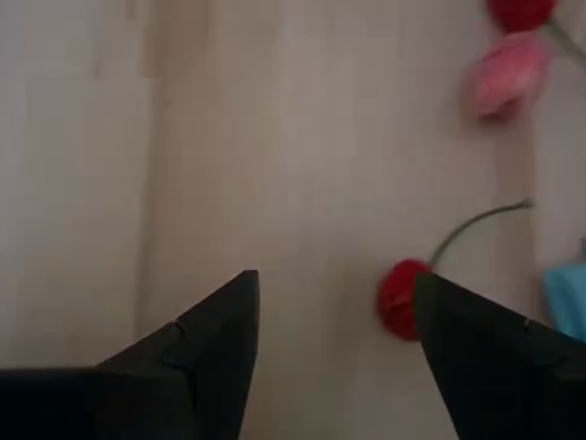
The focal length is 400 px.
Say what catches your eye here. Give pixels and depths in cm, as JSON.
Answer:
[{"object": "red cherry", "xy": [399, 300], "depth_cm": 12.3}]

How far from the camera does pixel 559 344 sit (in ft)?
0.21

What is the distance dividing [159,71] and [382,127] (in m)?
0.08

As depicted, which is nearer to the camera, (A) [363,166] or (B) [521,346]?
(B) [521,346]

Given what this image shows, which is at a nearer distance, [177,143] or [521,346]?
[521,346]

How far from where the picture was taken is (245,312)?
0.09 metres

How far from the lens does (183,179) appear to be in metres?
0.14

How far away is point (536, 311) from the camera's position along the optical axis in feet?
0.43

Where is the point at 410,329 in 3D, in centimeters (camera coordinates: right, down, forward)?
(3.8, 3.5, 12.5)

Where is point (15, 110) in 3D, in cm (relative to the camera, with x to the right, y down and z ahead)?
(-9.8, -3.9, 14.1)

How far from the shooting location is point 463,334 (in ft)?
0.26

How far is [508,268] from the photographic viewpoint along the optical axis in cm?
13.2

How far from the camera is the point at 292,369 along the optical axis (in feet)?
0.42

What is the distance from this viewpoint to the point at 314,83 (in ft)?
0.46

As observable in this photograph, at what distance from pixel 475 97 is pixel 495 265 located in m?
0.06

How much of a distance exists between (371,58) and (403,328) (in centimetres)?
9.4

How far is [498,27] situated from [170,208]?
135mm
